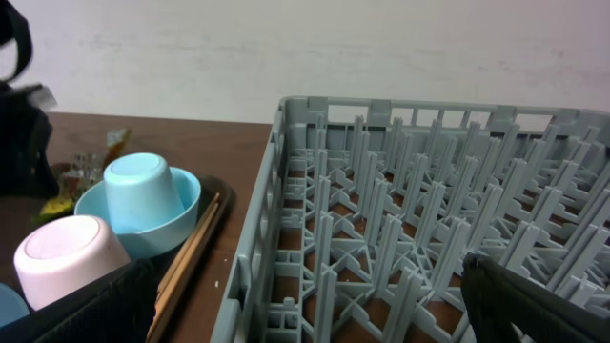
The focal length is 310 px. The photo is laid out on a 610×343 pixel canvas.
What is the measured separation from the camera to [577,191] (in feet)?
1.343

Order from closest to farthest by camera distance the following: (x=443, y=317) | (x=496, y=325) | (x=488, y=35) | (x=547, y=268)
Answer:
(x=496, y=325), (x=443, y=317), (x=547, y=268), (x=488, y=35)

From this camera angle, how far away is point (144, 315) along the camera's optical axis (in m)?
0.089

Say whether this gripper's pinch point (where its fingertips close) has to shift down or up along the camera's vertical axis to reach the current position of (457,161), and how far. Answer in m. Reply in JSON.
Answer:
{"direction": "up", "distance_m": 0.047}

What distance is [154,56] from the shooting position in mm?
550

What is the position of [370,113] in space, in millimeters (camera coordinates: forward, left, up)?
(427, -94, 78)

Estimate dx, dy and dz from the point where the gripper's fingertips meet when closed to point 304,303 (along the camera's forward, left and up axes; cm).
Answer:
(16.3, -0.2, -7.7)

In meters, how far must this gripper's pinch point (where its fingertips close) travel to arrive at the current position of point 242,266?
0.083

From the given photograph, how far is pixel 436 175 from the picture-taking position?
1.362ft

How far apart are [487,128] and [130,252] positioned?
0.456m

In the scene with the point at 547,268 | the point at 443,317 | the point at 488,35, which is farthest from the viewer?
the point at 488,35

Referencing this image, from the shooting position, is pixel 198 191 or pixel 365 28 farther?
pixel 365 28

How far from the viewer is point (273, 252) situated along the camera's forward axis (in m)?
0.275

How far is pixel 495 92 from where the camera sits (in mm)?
525

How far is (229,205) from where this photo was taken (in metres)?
0.383

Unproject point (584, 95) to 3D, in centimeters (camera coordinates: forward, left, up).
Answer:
(51.4, -47.4, 12.5)

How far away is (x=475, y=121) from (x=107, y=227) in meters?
0.433

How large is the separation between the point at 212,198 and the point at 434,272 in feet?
0.836

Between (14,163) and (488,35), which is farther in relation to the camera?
(488,35)

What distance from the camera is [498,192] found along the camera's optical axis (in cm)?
27.5

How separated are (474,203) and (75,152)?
579mm

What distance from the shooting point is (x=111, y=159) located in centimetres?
46.3

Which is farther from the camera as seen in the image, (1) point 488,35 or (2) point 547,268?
(1) point 488,35

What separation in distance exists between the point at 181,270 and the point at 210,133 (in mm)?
317

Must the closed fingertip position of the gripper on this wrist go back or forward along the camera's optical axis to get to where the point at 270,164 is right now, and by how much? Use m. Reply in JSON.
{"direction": "forward", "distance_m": 0.175}

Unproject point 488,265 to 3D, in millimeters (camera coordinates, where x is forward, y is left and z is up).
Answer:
(82, -50, -25)

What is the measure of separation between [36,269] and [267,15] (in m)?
0.452
